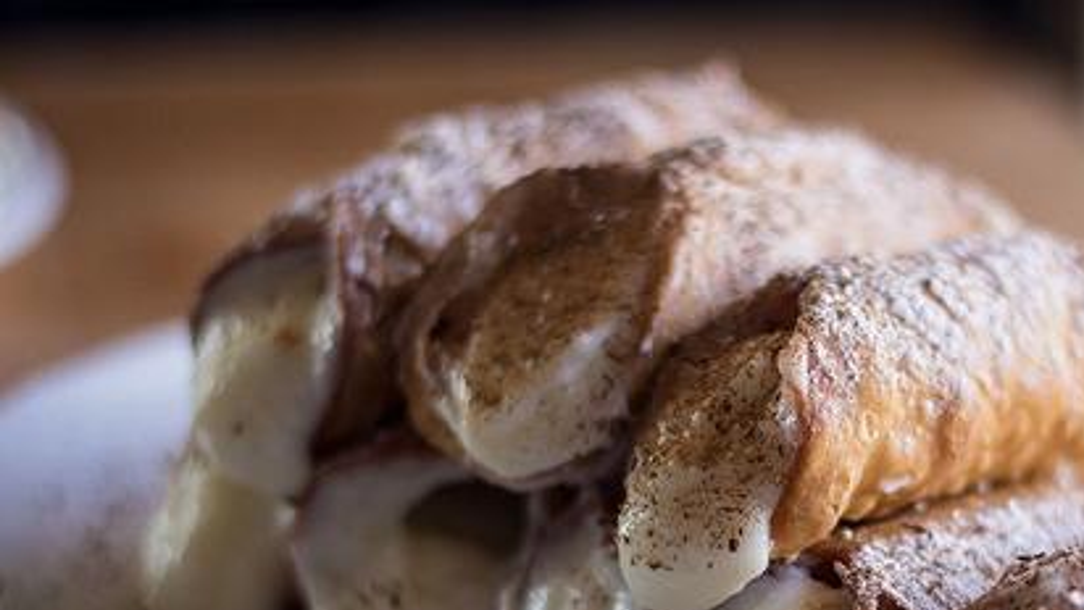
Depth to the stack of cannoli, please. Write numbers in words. Forty-nine centimetres.
